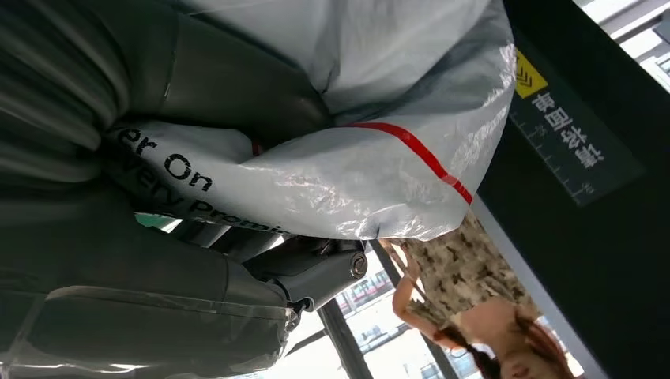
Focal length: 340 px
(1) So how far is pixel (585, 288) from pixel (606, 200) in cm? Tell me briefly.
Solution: Close to 5cm.
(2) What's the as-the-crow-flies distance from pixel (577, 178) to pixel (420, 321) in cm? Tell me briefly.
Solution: Straight line: 73cm.
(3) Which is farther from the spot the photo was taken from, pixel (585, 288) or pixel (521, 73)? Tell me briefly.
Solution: Pixel (521, 73).
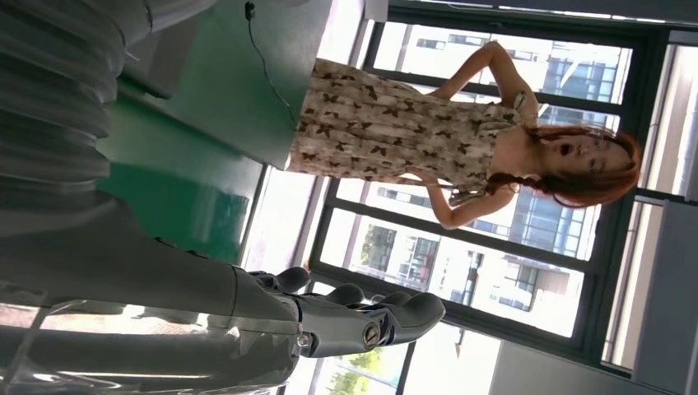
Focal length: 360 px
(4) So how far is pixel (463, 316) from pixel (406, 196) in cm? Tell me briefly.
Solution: Close to 83cm.
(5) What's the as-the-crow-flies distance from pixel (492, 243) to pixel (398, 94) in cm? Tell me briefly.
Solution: Straight line: 154cm.
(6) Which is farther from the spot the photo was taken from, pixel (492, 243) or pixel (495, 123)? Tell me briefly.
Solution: Pixel (492, 243).
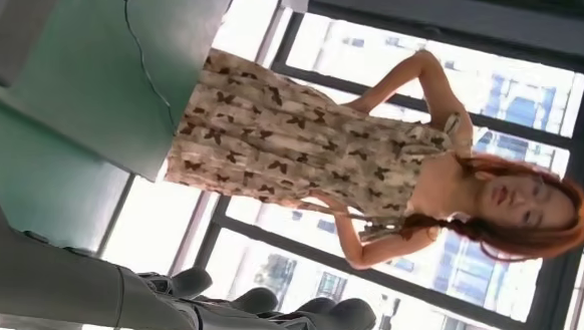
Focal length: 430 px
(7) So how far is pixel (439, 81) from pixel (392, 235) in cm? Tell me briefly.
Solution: Close to 34cm.
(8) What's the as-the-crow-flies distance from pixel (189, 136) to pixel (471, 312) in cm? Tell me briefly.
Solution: Straight line: 174cm.
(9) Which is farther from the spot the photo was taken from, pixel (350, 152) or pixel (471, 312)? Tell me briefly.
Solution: Pixel (471, 312).
